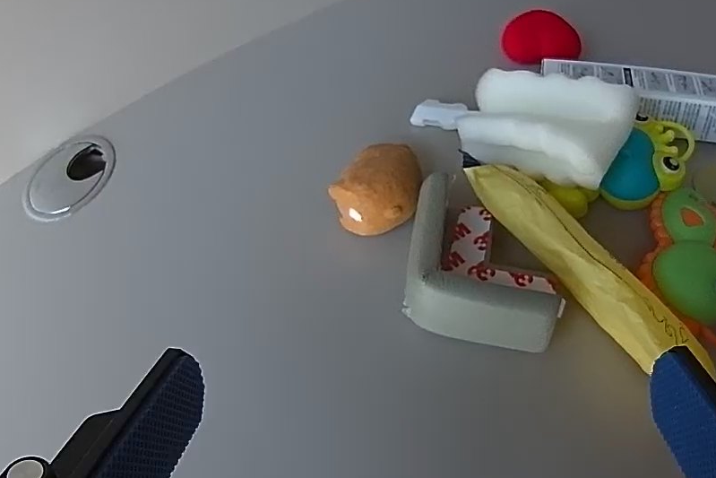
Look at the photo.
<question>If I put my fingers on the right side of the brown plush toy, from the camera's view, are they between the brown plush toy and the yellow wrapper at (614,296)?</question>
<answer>yes</answer>
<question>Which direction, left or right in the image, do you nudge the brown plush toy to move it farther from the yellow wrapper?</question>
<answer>left</answer>
